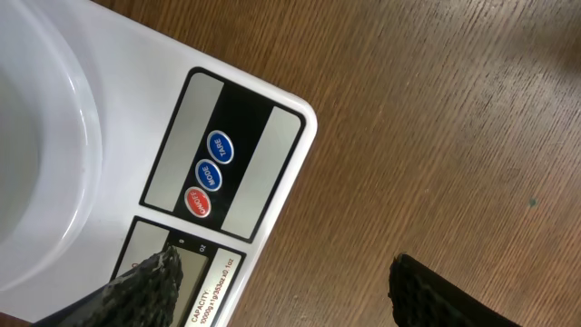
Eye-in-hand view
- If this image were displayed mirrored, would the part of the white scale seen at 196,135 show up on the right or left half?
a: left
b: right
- b
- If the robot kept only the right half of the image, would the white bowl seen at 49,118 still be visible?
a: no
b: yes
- a
